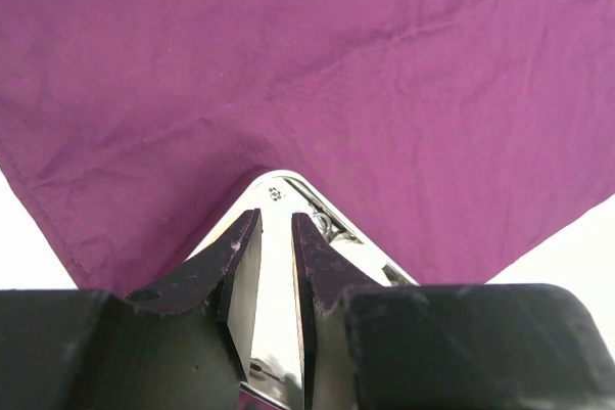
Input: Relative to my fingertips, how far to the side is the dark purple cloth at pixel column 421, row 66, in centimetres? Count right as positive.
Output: +12.5
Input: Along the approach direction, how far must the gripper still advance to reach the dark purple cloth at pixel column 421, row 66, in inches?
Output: 8.7
